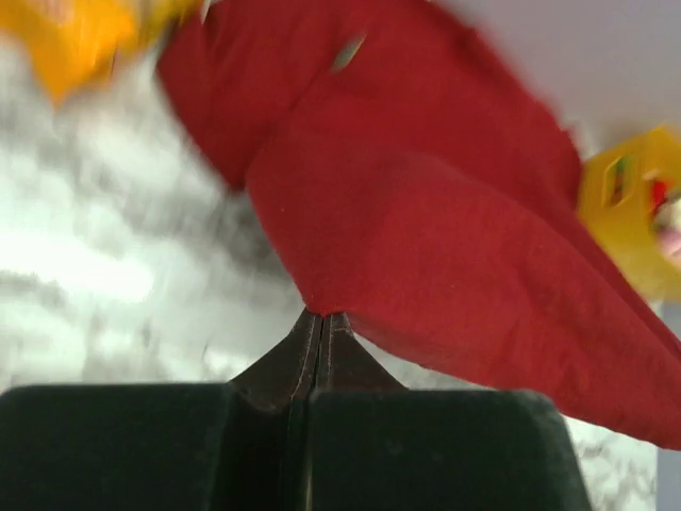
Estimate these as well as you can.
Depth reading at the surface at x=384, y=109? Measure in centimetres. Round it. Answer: 48 cm.
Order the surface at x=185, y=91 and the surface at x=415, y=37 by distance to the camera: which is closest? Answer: The surface at x=185, y=91.
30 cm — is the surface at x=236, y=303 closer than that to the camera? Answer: No.
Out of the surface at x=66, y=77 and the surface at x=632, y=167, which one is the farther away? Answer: The surface at x=632, y=167.
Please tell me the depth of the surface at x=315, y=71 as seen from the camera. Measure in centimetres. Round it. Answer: 44 cm.
